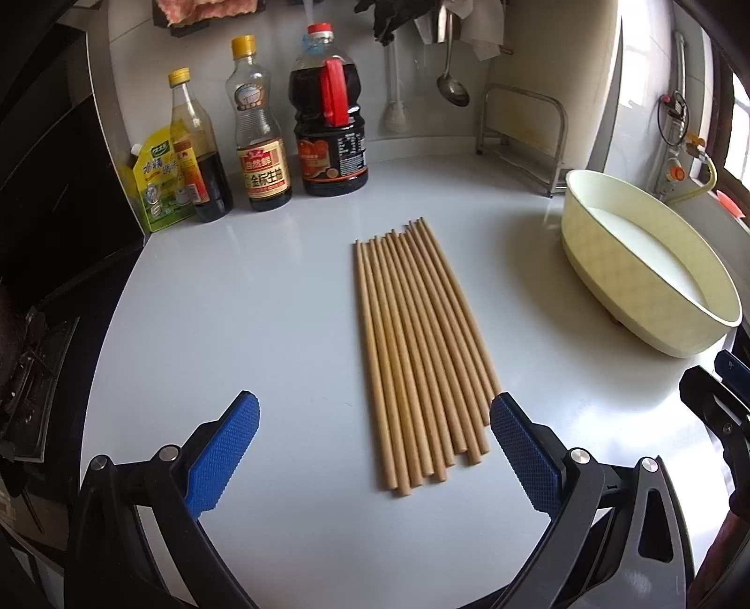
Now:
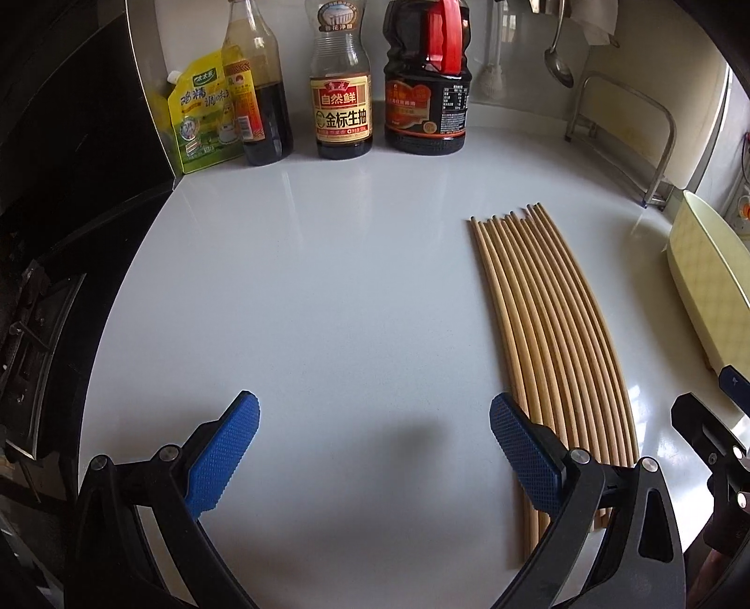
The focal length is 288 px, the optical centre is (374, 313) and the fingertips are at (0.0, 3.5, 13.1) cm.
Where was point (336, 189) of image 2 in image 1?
[269, 234]
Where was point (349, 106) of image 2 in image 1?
[267, 168]
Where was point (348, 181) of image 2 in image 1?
[278, 226]
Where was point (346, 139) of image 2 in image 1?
[269, 194]
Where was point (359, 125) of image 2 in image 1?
[277, 181]
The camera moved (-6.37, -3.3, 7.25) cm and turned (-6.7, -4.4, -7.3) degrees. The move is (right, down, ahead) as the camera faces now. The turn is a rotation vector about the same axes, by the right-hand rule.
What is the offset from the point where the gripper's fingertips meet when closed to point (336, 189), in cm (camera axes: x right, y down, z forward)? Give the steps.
Same point in image 1: (269, 234)
Lens distortion: too large to triangulate
Depth by eye ≈ 24.9 cm
Right of the camera ≈ -3.6 cm
Down from the camera ≈ -11.6 cm
Offset = (right, down, depth) - fingertips = (-3.6, -11.6, 24.9) - (0.0, 3.5, 13.1) = (-3.6, -15.1, 11.8) cm
Between the fingers? no
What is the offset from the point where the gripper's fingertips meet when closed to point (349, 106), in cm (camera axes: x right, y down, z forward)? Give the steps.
Same point in image 1: (267, 168)
Lens distortion: too large to triangulate
Depth by eye ≈ 23.4 cm
Right of the camera ≈ -2.6 cm
Down from the camera ≈ -20.8 cm
Offset = (right, down, depth) - fingertips = (-2.6, -20.8, 23.4) - (0.0, 3.5, 13.1) = (-2.6, -24.3, 10.3) cm
Between the fingers? no
